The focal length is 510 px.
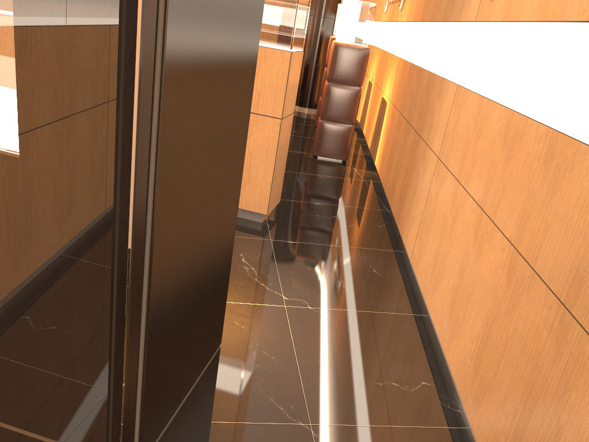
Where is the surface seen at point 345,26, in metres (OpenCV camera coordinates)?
(0.62, -2.38, 6.24)

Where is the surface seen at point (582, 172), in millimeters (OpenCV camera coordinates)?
(1001, -169, 1773)

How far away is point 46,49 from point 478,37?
327 cm

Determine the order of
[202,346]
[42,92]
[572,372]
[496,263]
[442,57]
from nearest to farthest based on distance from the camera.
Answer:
[42,92]
[202,346]
[572,372]
[496,263]
[442,57]

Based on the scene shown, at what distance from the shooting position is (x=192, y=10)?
2.23 feet

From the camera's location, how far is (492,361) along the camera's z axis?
2226mm

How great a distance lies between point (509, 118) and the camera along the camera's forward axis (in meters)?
2.49

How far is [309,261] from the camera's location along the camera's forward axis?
390cm

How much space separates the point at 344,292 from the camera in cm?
354

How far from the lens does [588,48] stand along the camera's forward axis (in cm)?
188

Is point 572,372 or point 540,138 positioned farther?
point 540,138

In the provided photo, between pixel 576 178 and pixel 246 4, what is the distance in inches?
56.8

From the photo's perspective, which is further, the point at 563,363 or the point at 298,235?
the point at 298,235

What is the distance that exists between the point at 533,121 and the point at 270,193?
2.43 m

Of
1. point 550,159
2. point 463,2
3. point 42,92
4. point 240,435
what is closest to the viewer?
point 42,92

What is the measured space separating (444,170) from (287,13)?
164 centimetres

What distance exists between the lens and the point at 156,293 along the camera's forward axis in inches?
30.8

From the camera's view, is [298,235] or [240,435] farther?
[298,235]

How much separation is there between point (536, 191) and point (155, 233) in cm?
181

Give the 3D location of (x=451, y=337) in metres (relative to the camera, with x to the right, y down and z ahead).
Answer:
(0.86, 0.64, 2.78)

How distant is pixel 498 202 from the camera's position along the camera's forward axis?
2453 millimetres

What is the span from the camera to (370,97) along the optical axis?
833 cm

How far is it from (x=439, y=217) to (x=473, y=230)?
0.67 metres
